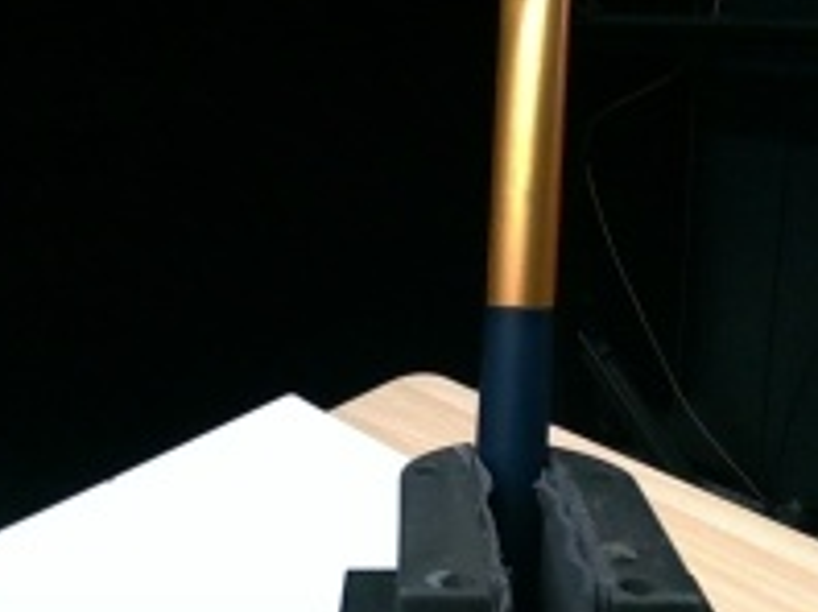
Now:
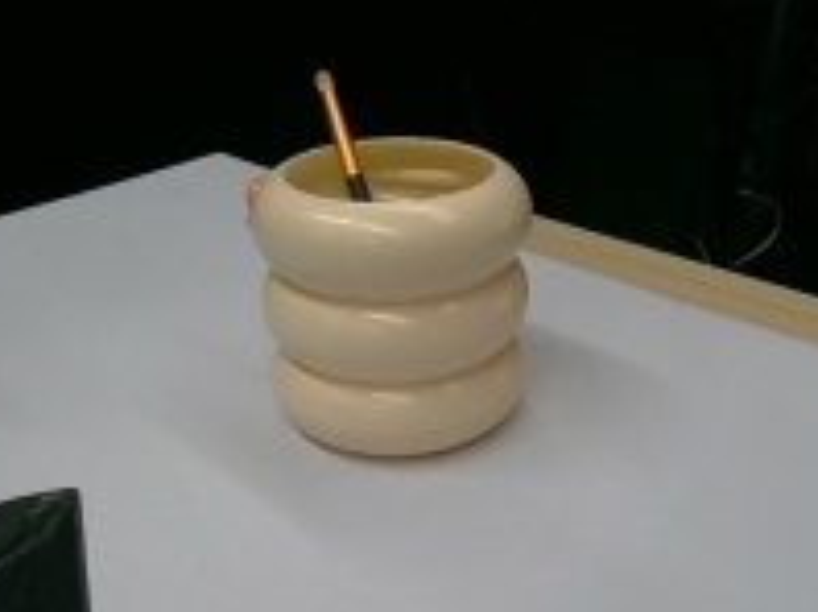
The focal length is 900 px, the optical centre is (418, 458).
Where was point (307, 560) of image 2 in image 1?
out of view
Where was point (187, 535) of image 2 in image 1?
out of view
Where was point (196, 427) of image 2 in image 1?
out of view
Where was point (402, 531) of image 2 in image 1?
out of view
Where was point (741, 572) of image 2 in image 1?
out of view
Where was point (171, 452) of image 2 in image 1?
out of view
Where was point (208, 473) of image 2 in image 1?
out of view
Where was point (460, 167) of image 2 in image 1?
out of view
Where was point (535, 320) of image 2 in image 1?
out of view
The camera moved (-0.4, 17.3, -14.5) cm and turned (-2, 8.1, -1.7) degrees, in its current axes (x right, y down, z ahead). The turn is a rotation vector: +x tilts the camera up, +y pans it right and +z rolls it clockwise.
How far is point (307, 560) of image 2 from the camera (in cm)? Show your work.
Same point in image 1: out of view, so can't triangulate
Depth by eye ~ 29.7 cm
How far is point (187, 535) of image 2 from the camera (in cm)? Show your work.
Same point in image 1: out of view, so can't triangulate
Depth by eye ~ 31.0 cm
